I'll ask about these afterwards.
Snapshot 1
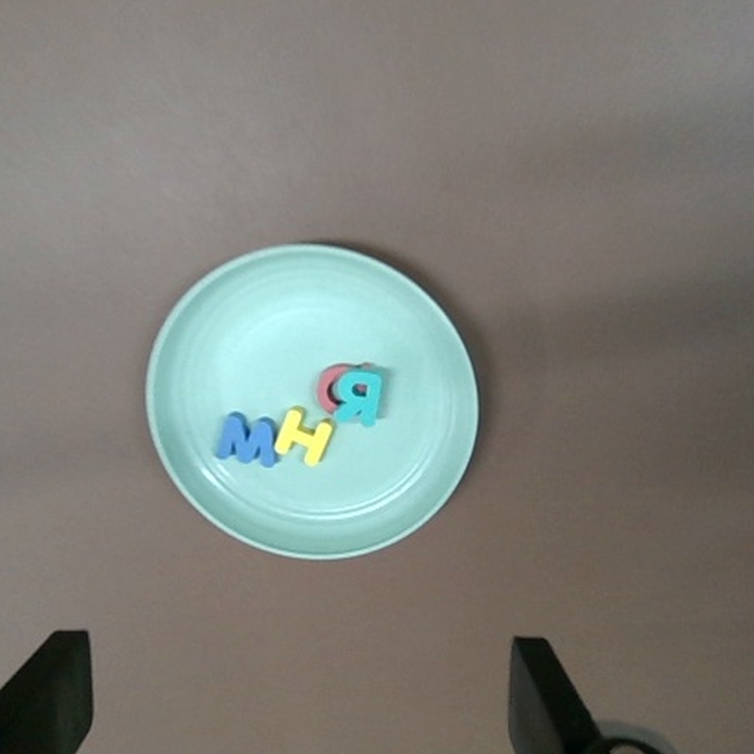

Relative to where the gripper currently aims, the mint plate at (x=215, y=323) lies 70 millimeters to the left and 87 millimeters up.
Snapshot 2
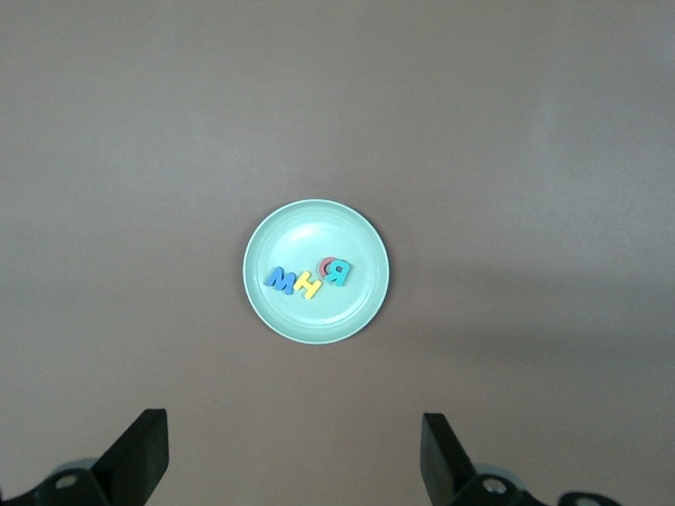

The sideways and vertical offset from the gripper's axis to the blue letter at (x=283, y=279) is 46 millimeters to the left and 12 millimeters up.
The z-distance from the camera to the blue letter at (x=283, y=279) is 609 millimeters.
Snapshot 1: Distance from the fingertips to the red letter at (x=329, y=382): 281 millimeters.
